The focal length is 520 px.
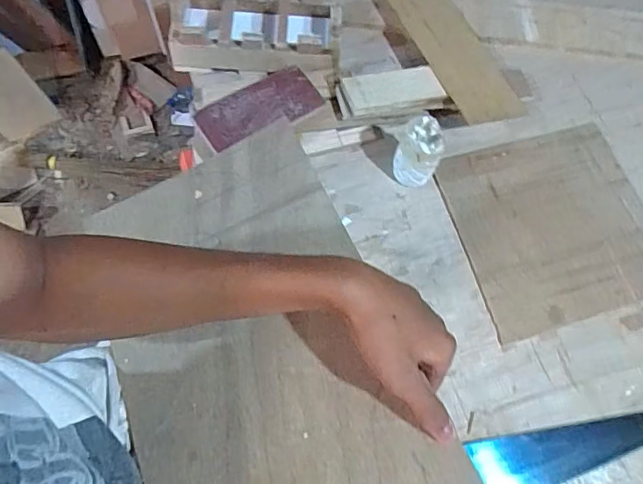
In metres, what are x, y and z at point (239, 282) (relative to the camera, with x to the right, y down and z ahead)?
(-0.058, 0.027, 0.374)

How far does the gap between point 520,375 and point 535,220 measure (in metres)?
0.231

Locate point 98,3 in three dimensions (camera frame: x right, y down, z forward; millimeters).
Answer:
(-625, -672, 1413)

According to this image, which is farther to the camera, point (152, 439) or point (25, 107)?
point (25, 107)

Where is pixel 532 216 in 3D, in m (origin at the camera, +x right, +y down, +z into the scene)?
(0.328, -0.041, 0.789)

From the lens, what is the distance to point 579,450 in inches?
27.04

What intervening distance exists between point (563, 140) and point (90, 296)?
76.8 cm

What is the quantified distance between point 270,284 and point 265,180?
0.155 metres

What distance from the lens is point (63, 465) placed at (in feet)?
0.980

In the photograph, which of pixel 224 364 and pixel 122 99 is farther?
pixel 122 99

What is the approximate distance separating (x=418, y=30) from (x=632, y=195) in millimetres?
453

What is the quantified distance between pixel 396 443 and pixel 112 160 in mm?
1410

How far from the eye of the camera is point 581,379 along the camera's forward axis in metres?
0.716

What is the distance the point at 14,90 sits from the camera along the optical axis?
4.624 ft

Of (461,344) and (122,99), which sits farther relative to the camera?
(122,99)

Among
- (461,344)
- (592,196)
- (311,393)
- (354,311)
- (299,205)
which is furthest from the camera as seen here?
(592,196)

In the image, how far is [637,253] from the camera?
77.1 cm

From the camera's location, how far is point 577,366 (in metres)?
0.723

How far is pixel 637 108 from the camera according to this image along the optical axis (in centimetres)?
87.8

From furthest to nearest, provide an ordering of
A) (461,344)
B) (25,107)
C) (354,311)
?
(25,107) > (461,344) > (354,311)

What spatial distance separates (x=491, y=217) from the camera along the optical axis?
2.605 ft

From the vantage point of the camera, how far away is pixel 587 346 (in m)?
0.732

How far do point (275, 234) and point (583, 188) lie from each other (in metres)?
0.577
